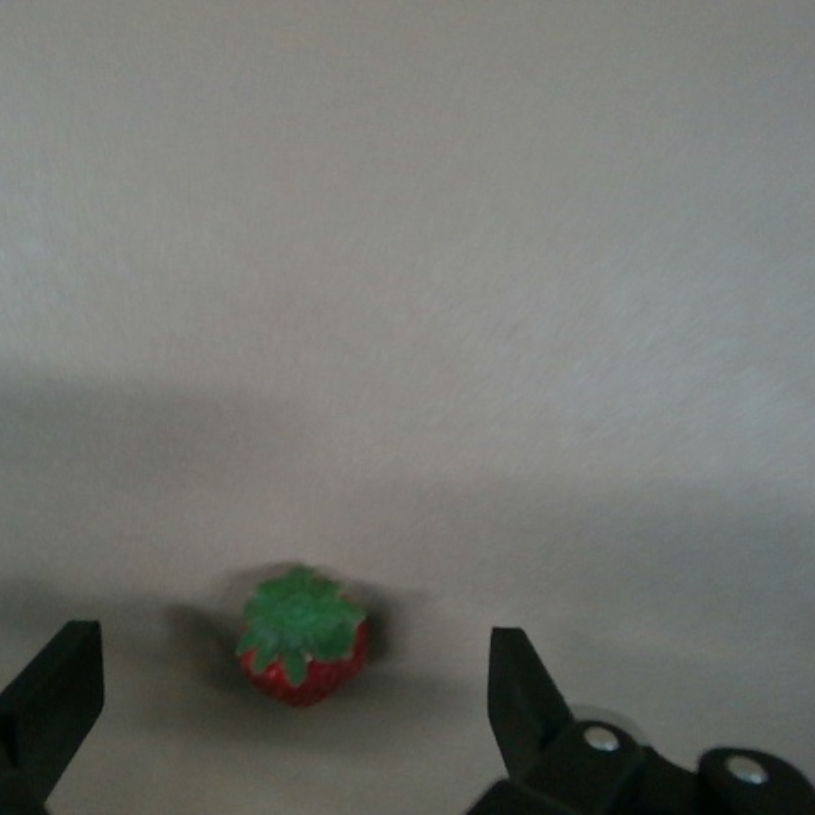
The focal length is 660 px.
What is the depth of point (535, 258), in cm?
17.5
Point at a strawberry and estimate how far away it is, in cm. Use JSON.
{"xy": [301, 649], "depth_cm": 15.7}
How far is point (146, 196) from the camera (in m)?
0.17
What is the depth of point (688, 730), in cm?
18.1
